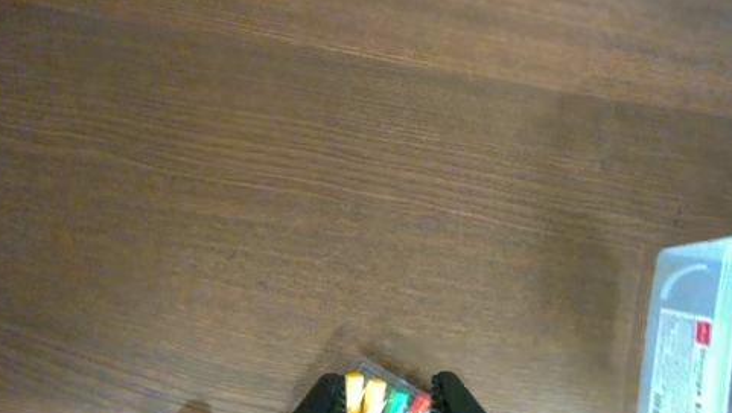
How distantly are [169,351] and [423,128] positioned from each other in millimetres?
237

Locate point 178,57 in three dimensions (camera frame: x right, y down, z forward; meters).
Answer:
(-0.135, -0.108, 0.369)

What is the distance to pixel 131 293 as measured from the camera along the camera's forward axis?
353 millimetres

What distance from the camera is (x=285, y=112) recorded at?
36.0 cm

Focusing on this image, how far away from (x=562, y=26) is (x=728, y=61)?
12.3cm

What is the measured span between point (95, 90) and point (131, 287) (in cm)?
14.5

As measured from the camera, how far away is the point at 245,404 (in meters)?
0.340

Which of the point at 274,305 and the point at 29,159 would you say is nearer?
the point at 274,305

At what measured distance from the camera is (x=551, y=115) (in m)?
0.348

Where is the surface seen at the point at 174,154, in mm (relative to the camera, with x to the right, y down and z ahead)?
(-137, -37, 362)

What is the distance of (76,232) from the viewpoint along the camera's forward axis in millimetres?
361

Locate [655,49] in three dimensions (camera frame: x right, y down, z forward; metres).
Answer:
(0.210, -0.114, 0.349)

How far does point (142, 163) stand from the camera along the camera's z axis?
0.363 meters

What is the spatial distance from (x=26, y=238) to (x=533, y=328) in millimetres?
364

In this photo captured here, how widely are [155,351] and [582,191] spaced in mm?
319

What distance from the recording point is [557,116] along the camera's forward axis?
0.348m

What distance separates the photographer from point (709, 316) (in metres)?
0.237

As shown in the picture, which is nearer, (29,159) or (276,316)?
(276,316)

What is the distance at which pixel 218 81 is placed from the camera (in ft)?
1.199

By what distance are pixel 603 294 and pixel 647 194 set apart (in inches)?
3.07
